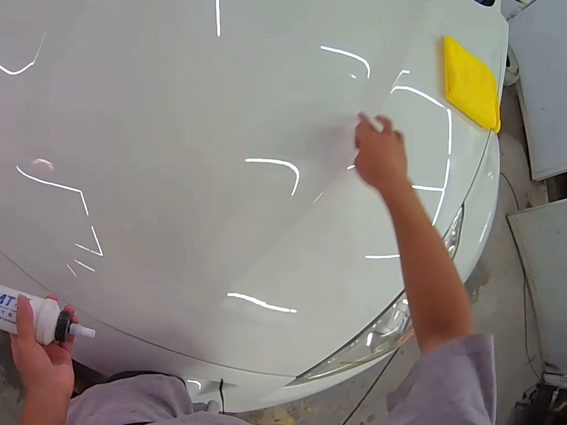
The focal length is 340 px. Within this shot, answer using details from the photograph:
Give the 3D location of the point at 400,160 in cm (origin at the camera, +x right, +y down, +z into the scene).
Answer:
(18.8, -8.0, 51.6)

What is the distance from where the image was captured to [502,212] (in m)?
2.239

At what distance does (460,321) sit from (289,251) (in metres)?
0.363

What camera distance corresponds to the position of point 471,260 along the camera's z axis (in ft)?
2.732

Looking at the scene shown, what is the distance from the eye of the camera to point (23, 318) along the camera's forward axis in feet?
0.972

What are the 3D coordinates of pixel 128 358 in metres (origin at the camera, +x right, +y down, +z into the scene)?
(-0.347, 0.347, 0.688)

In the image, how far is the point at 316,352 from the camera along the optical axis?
2.449 feet

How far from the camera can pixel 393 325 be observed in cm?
74.4

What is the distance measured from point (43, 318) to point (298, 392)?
2.099ft

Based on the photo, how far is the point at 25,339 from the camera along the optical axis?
290 mm

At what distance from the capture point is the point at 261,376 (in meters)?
0.702

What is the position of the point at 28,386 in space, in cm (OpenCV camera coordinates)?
(-27.9, 20.6, 27.4)

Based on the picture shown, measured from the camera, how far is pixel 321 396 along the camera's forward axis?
1.446 m

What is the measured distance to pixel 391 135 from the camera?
1.771ft
